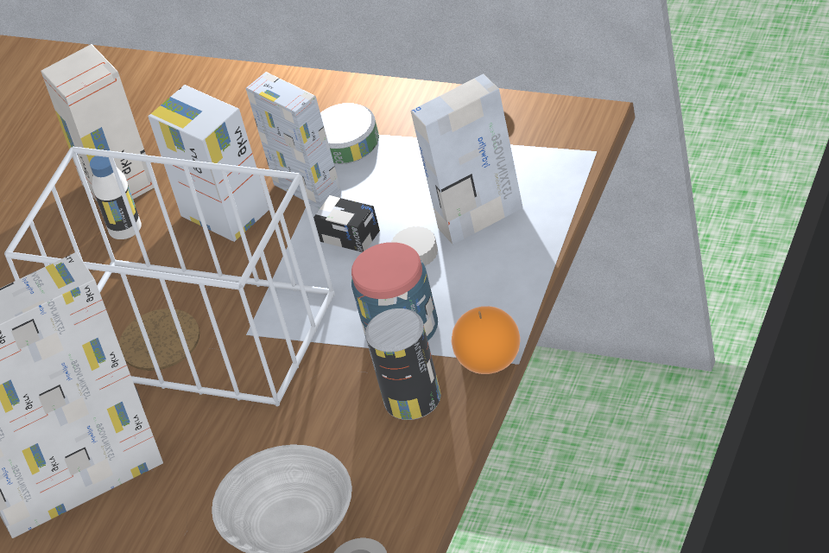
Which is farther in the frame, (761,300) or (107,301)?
(761,300)

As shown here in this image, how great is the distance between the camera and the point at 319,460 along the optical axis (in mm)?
2795

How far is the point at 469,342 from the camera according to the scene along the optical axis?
2.843 meters

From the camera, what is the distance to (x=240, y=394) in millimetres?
2922

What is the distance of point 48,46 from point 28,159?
23.4cm

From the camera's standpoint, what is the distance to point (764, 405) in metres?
2.568

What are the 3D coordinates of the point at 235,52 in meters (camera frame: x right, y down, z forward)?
(-0.253, -0.316, 3.550)

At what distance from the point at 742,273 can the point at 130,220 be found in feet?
3.728

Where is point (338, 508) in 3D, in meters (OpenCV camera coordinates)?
(-0.084, 0.255, 2.762)

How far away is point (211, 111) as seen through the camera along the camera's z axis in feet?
9.978

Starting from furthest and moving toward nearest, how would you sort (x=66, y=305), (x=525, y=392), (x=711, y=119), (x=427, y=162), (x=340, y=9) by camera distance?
(x=711, y=119)
(x=525, y=392)
(x=340, y=9)
(x=427, y=162)
(x=66, y=305)

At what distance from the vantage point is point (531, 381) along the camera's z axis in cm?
373.2

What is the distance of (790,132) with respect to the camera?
401.7 centimetres

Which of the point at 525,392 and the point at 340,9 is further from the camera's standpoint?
the point at 525,392

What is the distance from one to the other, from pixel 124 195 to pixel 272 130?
0.672ft

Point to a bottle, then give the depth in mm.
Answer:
(113,199), 3117 mm

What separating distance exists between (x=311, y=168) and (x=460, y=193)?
0.662 feet

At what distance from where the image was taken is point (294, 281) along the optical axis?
3.032 meters
